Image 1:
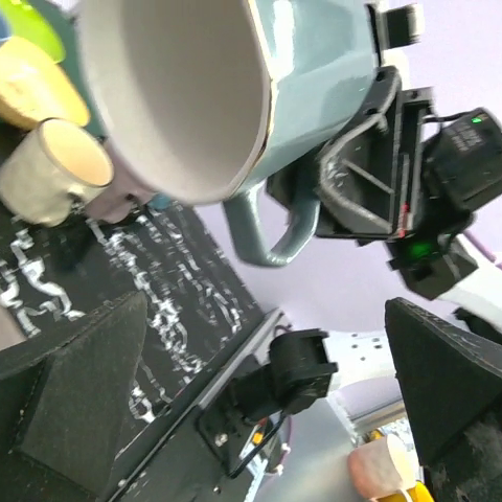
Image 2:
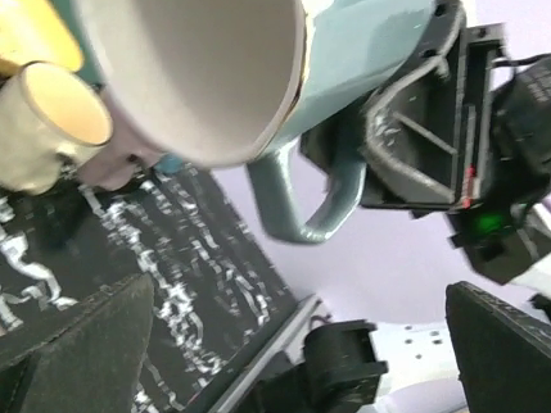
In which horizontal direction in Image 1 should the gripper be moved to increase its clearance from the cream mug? right
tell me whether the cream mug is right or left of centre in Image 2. left
